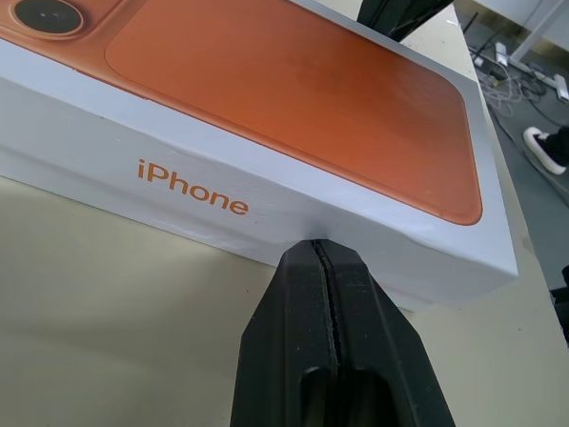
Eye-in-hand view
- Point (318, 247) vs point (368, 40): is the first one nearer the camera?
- yes
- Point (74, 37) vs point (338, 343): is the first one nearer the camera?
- no
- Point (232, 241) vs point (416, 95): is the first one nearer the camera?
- yes
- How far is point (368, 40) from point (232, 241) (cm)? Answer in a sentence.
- I'd say 9.1cm.
